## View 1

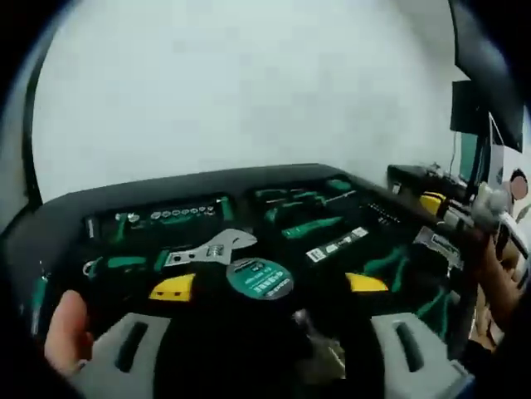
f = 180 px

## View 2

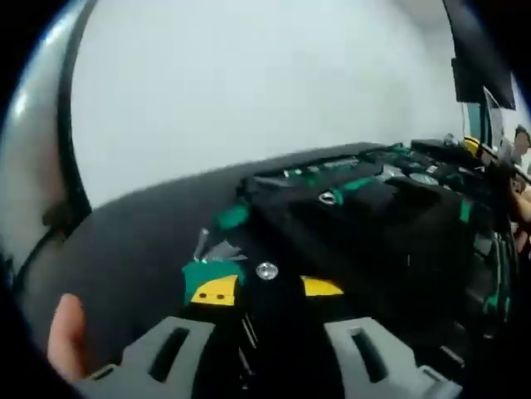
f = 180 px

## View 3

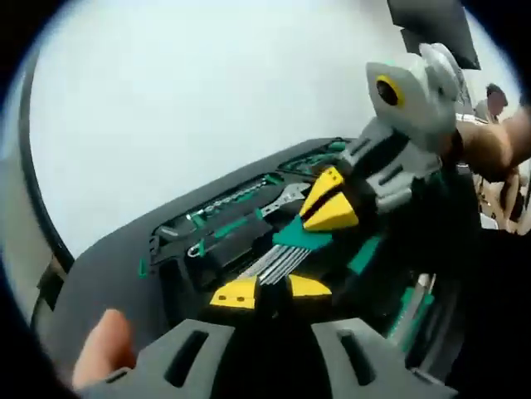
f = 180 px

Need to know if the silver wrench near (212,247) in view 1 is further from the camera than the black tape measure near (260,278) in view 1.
Yes.
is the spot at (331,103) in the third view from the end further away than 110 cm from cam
No.
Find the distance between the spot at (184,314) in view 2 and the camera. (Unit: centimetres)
6.3 cm.
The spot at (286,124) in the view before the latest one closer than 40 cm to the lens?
No.
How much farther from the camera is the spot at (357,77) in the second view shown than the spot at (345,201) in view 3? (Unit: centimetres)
47.9 cm.
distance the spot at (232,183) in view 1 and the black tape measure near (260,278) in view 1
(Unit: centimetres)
26.1 cm.
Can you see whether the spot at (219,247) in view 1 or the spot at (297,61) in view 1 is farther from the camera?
The spot at (297,61) in view 1.
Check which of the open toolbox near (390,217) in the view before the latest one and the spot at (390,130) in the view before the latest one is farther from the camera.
The spot at (390,130) in the view before the latest one.
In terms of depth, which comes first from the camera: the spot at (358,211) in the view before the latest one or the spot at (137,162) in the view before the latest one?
The spot at (358,211) in the view before the latest one.
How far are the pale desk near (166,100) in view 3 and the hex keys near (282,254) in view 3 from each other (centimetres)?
57.5 cm.
